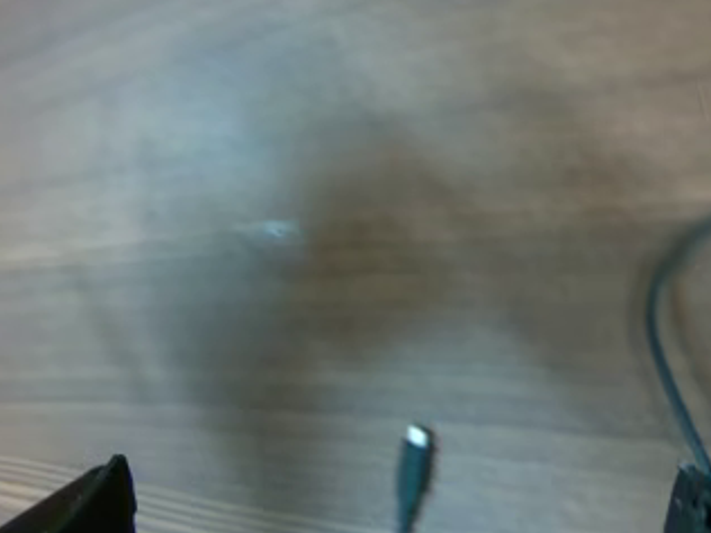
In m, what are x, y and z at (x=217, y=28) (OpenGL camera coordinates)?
(-0.076, 0.132, -0.403)

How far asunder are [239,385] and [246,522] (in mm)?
66

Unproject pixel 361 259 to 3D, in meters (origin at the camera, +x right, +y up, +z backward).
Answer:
(0.003, 0.003, -0.339)

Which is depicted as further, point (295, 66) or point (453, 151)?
point (295, 66)

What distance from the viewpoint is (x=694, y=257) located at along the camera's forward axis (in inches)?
10.26

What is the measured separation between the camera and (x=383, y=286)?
1.087ft

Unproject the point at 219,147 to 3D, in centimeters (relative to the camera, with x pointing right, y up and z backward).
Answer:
(-7.2, 6.4, -39.3)

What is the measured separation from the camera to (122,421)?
1.361ft

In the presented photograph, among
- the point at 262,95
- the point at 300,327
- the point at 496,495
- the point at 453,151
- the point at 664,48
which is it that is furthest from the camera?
the point at 262,95

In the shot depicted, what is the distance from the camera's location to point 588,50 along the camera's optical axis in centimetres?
28.8

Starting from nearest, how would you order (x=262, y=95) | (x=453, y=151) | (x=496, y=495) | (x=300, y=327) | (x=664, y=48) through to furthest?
(x=664, y=48)
(x=496, y=495)
(x=453, y=151)
(x=300, y=327)
(x=262, y=95)

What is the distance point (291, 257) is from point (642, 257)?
0.17m

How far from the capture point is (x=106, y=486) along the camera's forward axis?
0.294 ft

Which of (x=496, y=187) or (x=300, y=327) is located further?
(x=300, y=327)

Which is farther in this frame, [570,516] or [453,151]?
[453,151]

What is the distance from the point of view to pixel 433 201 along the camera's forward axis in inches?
12.64

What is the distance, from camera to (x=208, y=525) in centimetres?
37.5

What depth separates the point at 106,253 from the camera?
0.43 meters

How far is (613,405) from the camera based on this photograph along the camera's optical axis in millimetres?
273

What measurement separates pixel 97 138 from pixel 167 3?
0.09 meters

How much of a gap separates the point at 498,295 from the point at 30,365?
0.31m

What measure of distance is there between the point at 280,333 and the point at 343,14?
0.16 metres

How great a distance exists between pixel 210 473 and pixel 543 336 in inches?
7.41
